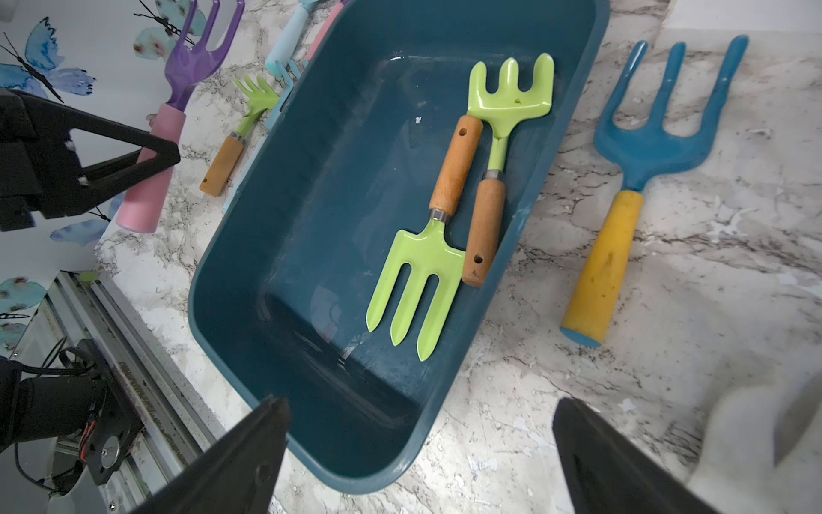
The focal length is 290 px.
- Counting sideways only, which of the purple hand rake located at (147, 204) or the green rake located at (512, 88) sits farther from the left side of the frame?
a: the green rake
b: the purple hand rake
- a
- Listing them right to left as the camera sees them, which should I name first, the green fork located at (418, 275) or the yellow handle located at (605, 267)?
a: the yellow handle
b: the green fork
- a
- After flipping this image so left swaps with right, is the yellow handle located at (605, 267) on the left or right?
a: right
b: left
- b
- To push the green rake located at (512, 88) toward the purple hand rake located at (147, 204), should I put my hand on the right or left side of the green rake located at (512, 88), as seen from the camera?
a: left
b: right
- b
